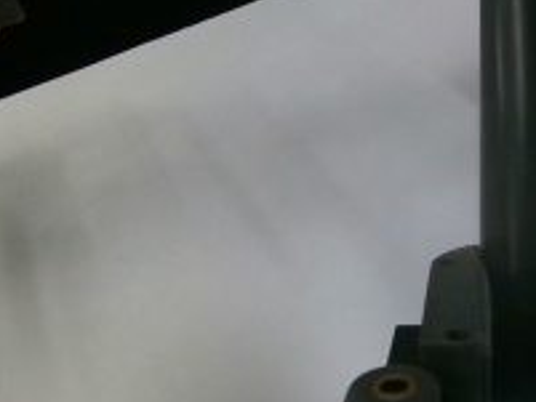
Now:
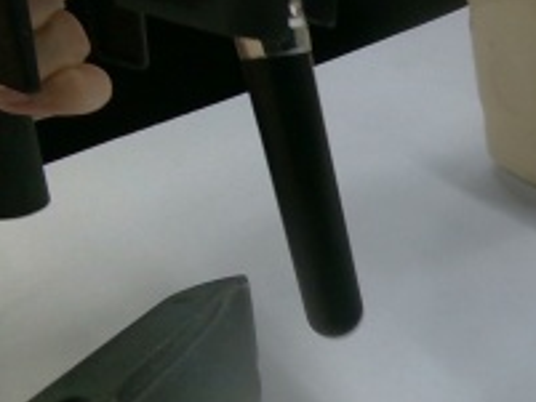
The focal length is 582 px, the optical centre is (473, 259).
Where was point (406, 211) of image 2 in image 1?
[418, 128]
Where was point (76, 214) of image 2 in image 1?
[104, 121]
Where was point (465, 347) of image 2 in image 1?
hidden
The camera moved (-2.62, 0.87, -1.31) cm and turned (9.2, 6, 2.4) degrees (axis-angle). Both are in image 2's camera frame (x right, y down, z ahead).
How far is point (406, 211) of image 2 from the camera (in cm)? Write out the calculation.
Same point in image 1: (418, 128)
Lens distortion: small
Without the rotation = (418, 128) rotated by (-9.2, -6, -2.4) degrees = (354, 226)
Disparity in x = 354 - 406 = -52 px
Pixels from centre = 354 - 473 = -119 px
Depth = (focal length · move right - pixels from centre · move ahead) / disparity = (582 · (-2.62) - (-119) · (-1.31)) / (-52) = (-1524.84 - 155.89) / (-52) = -1680.73 / (-52) = 32.3 cm
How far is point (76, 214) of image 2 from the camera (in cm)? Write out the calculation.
Same point in image 1: (104, 121)
Lens distortion: small
Without the rotation = (104, 121) rotated by (-9.2, -6, -2.4) degrees = (19, 228)
Disparity in x = 19 - 76 = -57 px
Pixels from centre = 19 - 473 = -454 px
Depth = (focal length · move right - pixels from centre · move ahead) / disparity = (582 · (-2.62) - (-454) · (-1.31)) / (-57) = (-1524.84 - 594.74) / (-57) = -2119.58 / (-57) = 37.2 cm
